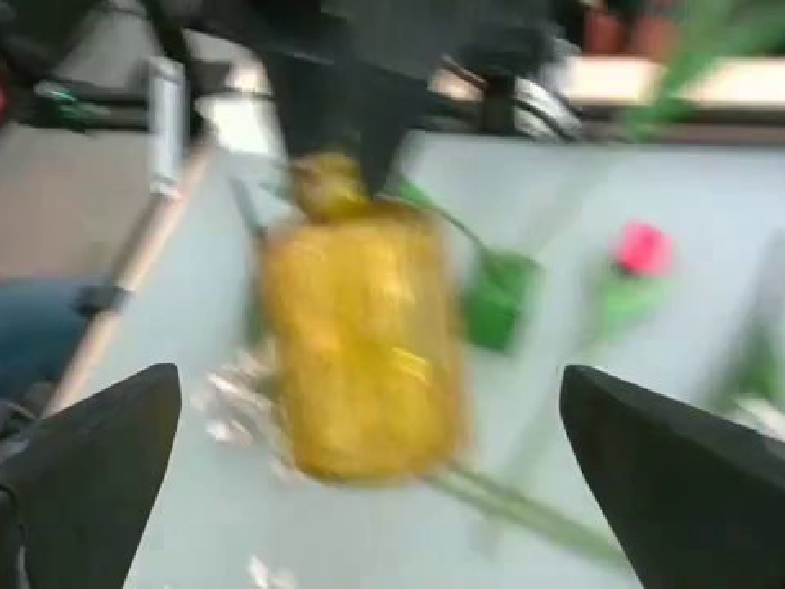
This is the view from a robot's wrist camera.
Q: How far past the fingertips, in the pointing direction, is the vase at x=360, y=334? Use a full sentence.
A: Looking down the gripper's axis, the fingertips are behind the vase at x=360, y=334 by 3.9 cm.
